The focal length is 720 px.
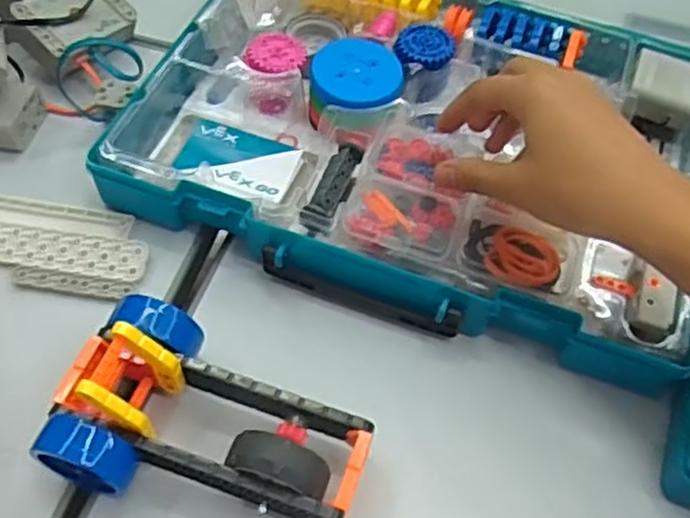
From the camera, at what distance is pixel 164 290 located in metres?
0.426

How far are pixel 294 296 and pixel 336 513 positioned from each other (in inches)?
5.53

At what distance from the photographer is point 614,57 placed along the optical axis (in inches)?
20.13

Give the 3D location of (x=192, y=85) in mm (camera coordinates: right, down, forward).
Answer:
(-106, -121, 499)

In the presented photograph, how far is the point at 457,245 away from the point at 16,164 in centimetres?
29.8

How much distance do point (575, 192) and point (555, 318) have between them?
0.081 meters

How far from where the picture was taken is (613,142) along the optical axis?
328mm

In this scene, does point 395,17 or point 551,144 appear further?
point 395,17

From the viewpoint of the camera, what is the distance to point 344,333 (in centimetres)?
41.9

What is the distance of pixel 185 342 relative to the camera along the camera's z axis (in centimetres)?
37.6

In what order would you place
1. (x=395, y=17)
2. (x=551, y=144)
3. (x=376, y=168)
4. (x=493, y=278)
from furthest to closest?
1. (x=395, y=17)
2. (x=376, y=168)
3. (x=493, y=278)
4. (x=551, y=144)

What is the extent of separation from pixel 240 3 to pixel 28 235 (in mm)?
216

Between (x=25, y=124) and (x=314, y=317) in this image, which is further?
(x=25, y=124)

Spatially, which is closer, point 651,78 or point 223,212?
point 223,212

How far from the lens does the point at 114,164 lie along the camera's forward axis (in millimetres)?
432

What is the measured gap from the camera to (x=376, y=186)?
43.9 cm

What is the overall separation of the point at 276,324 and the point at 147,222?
4.27 inches

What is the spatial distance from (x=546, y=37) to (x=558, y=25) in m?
0.016

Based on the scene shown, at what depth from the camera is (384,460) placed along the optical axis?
0.375 m

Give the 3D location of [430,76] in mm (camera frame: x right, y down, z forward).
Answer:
(59, -126, 496)

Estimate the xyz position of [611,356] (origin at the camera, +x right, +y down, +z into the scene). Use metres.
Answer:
(0.143, 0.052, 0.386)

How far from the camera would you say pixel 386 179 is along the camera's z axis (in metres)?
0.439

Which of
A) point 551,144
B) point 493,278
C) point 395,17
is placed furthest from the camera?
point 395,17
